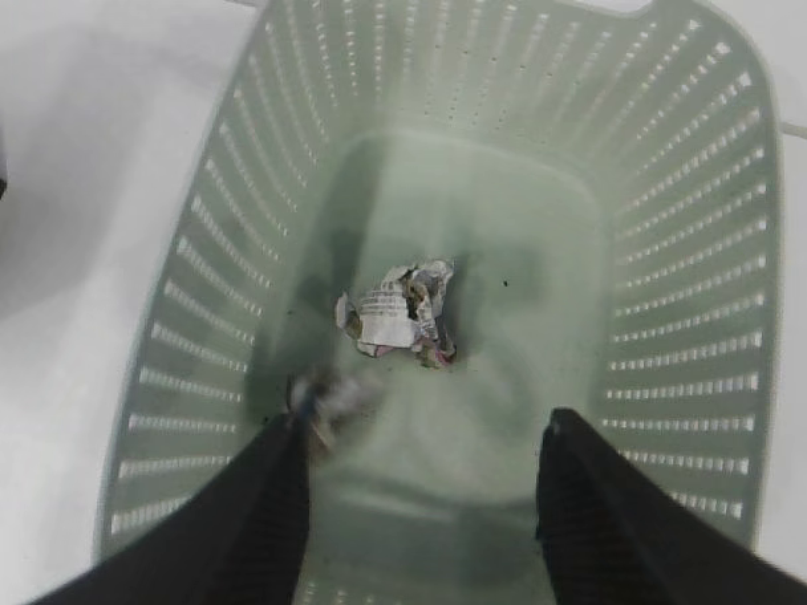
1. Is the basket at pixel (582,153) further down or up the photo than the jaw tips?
The basket at pixel (582,153) is further up in the photo.
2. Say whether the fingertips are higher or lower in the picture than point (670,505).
In the picture, the fingertips appear higher than point (670,505).
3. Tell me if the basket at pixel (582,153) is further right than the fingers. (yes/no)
yes
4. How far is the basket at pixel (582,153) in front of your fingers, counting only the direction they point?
Around 6.3 in to go.
